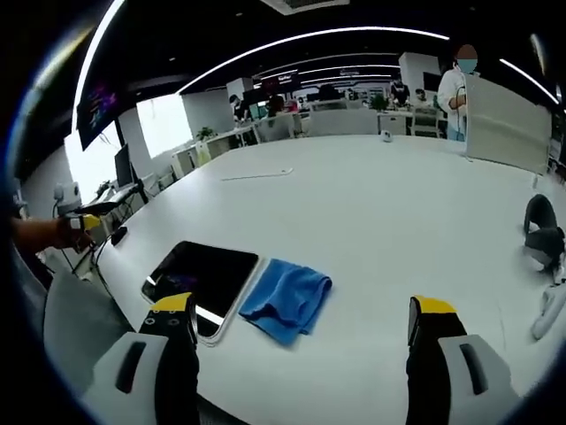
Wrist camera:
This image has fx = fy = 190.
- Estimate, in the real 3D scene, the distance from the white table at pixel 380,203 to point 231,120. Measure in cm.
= 613.3
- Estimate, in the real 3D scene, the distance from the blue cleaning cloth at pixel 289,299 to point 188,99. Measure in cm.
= 601.9
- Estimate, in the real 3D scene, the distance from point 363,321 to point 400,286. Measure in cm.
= 6.9
